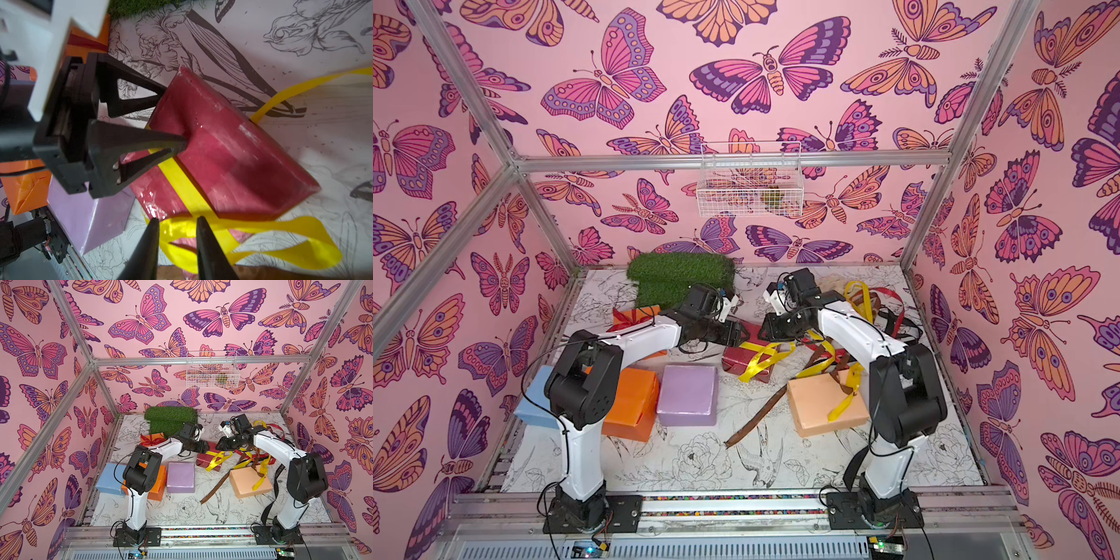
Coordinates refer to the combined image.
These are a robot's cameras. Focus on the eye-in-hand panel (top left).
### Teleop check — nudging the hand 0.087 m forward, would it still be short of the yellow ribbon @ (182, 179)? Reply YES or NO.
NO.

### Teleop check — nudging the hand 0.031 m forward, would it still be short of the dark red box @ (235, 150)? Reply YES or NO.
YES.

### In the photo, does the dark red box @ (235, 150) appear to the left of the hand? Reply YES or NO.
NO.

